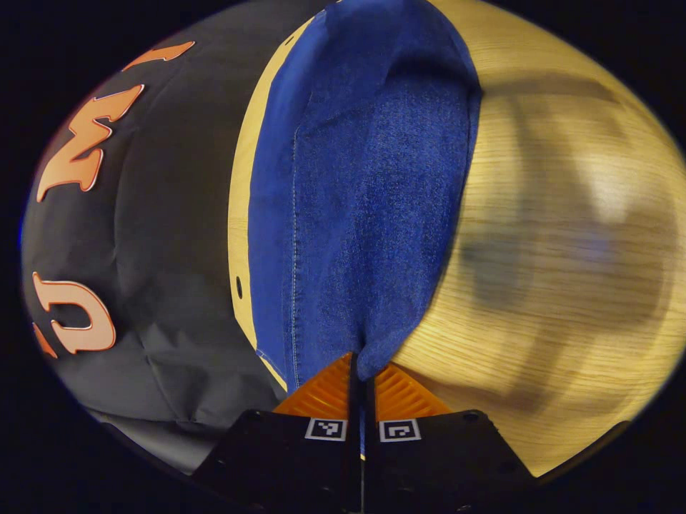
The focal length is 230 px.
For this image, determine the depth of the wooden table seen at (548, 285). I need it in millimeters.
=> about 54 mm
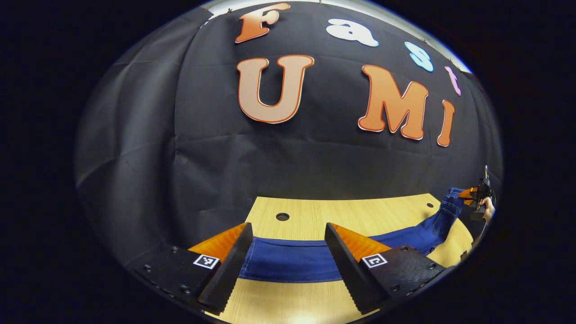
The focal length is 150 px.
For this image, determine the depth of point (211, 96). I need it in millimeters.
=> about 212 mm
